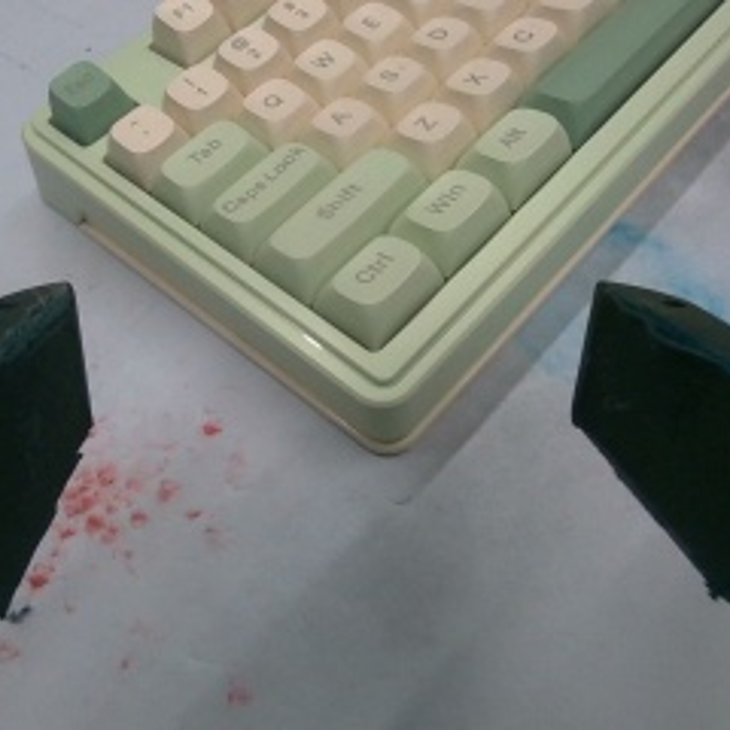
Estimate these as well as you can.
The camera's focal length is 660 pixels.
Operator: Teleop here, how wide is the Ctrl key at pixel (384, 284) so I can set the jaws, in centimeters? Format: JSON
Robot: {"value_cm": 2.2}
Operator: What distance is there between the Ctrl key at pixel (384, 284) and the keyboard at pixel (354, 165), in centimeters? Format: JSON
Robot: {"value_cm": 3.6}
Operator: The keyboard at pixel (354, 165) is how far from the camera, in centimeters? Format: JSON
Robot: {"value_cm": 15.2}
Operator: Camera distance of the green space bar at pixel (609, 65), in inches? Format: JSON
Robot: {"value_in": 6.1}
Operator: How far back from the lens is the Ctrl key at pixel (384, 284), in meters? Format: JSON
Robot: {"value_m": 0.133}
